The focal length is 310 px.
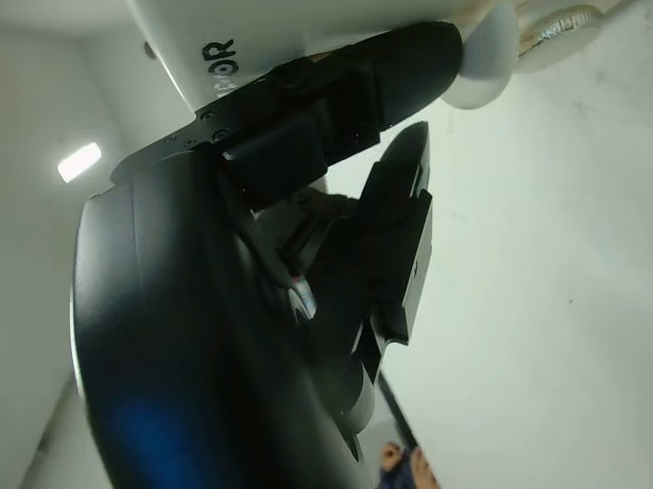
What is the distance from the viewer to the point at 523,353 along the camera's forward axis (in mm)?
175

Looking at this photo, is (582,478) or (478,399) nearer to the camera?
(582,478)

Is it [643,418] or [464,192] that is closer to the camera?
[643,418]

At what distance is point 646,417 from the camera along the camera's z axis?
0.118m

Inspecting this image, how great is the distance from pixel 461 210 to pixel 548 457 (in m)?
0.154

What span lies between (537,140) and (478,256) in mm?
75

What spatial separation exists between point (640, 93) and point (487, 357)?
0.171m

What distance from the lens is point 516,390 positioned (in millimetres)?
195

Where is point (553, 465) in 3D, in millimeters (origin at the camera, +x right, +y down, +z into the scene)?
(131, 128, 186)

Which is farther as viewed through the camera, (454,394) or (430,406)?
(430,406)

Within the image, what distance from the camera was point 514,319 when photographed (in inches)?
6.78

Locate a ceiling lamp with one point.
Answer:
[80,162]

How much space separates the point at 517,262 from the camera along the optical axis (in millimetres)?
155

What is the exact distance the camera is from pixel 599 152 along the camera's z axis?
0.103m

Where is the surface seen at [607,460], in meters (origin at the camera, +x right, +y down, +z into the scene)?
(0.128, 0.099, 0.144)

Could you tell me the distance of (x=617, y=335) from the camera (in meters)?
0.119

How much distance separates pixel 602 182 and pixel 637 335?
0.055 m

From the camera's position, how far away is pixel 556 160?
117mm
